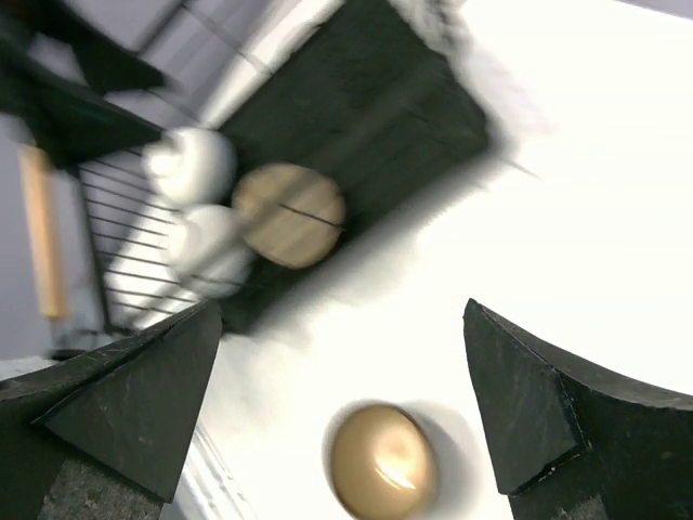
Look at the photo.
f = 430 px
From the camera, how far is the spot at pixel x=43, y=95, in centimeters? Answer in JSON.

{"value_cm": 27.0}

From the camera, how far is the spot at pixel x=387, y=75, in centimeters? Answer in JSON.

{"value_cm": 51.3}

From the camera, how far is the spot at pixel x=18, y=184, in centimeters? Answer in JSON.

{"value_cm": 64.7}

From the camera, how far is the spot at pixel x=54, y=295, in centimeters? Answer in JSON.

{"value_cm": 40.8}

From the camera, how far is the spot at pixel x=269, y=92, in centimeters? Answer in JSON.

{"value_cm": 60.5}

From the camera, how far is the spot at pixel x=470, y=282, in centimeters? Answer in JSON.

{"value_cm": 44.1}

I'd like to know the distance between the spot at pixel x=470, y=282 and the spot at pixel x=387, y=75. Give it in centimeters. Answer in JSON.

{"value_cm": 26.8}

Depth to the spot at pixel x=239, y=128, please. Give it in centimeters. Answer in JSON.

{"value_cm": 62.0}

